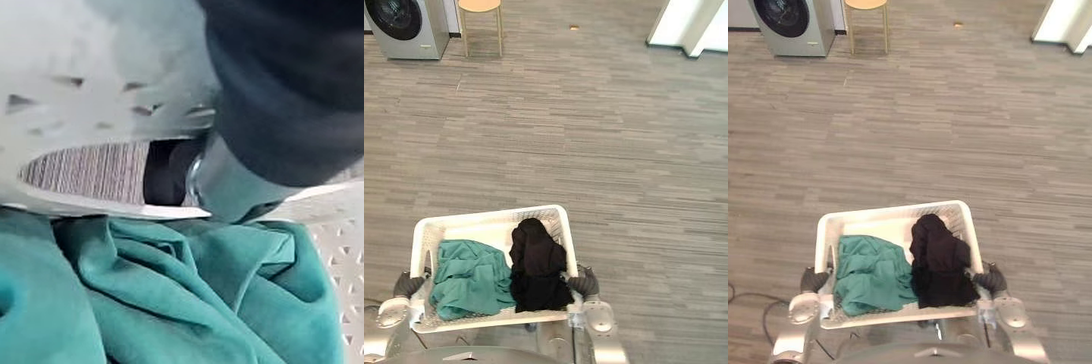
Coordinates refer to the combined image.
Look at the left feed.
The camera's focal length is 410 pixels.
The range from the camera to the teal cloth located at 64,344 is 10 centimeters.
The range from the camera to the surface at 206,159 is 10 centimeters.
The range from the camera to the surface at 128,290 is 13 centimeters.
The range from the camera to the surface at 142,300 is 13 centimeters.
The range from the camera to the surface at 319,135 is 7 centimeters.
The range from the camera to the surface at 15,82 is 6 centimeters.
